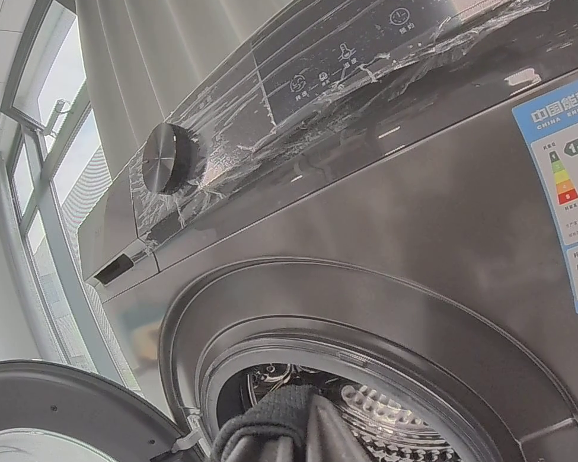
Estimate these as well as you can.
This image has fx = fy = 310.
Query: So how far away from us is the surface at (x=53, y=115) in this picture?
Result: 1.896 m
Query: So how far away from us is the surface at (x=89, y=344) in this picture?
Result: 2.338 m
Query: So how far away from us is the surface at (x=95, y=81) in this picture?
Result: 1.194 m
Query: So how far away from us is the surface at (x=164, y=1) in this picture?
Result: 0.905 m
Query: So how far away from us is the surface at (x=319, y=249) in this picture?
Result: 0.196 m
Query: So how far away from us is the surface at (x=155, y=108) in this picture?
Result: 1.005 m
